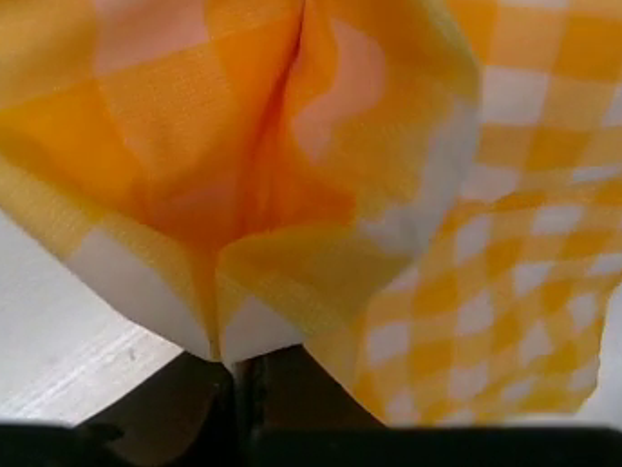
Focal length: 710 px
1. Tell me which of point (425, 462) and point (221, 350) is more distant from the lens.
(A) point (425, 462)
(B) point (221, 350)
(B) point (221, 350)
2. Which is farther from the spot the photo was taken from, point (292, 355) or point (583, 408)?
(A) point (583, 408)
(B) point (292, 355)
(A) point (583, 408)
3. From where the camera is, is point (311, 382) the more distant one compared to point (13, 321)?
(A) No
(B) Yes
(A) No
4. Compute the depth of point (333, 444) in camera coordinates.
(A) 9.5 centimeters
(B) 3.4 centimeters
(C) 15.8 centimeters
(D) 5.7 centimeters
(B) 3.4 centimeters
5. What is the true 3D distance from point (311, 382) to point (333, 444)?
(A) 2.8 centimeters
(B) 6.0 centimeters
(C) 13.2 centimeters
(B) 6.0 centimeters
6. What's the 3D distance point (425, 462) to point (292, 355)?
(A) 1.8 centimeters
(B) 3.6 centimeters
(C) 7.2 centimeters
(C) 7.2 centimeters
